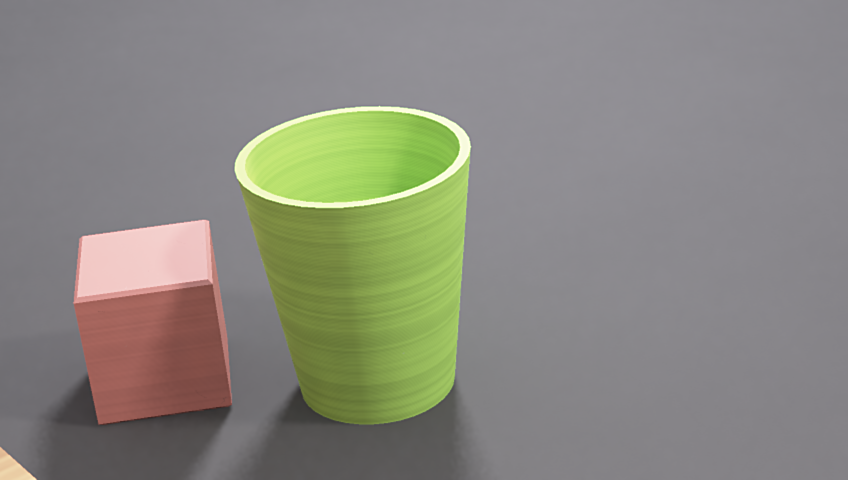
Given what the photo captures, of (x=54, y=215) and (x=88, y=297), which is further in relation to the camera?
(x=54, y=215)

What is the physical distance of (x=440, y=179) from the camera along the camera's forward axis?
48.7cm

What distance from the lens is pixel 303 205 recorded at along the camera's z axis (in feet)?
1.573

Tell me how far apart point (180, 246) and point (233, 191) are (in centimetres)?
14.5

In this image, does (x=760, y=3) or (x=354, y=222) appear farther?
(x=760, y=3)

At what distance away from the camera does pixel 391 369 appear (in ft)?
1.681

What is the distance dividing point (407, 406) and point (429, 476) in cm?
3.2

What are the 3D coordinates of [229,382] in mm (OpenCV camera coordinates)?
(-63, 46, 542)

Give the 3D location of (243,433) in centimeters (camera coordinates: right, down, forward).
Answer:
(-5.7, 6.1, 52.5)

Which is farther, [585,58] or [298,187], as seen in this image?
[585,58]

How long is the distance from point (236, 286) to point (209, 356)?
8.4cm

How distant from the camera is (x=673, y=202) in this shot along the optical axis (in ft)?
2.105

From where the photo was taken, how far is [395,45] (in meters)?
0.814

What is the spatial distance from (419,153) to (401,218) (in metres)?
0.056

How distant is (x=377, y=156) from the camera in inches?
21.33

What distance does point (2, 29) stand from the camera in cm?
88.2

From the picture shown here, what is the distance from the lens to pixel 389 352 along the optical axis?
50.8cm
